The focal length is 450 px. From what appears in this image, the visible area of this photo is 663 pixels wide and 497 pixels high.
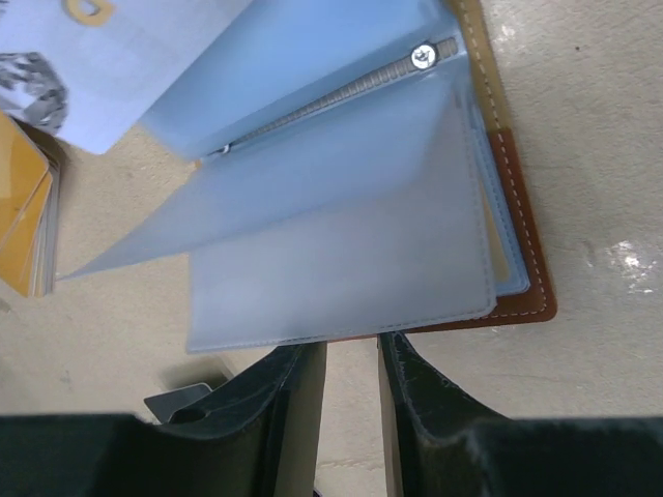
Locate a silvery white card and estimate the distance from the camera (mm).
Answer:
[84, 52], 104 mm

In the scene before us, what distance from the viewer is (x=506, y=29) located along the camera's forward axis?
0.102 metres

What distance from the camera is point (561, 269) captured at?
12.1cm

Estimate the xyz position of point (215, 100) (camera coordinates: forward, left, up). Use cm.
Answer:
(12.5, 3.1, 4.0)

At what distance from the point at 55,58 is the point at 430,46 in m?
0.085

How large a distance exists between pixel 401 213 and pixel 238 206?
0.178 feet

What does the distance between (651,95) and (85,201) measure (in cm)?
20.9

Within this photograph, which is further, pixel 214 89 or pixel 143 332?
pixel 143 332

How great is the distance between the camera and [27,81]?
107 mm

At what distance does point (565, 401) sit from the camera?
0.140m

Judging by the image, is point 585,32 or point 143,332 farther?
point 143,332

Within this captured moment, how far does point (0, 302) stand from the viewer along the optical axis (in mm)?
281

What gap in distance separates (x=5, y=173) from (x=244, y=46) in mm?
141

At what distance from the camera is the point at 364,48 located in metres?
0.106

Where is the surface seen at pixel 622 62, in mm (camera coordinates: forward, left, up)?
(95, -66, 42)

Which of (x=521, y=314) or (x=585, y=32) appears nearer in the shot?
(x=585, y=32)

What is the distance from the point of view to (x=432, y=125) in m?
0.107

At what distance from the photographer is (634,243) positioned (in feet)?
0.359
